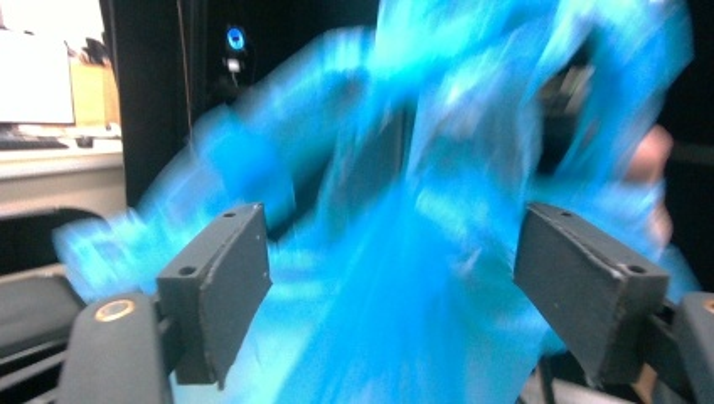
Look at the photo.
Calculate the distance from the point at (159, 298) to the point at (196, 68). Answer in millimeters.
1532 millimeters
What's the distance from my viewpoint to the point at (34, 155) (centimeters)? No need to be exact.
130 centimeters
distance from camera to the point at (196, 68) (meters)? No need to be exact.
1.39 meters
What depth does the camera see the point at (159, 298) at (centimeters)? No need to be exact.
7 centimeters
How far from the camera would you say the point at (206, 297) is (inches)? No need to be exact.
3 inches
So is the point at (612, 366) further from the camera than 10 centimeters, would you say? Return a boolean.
false
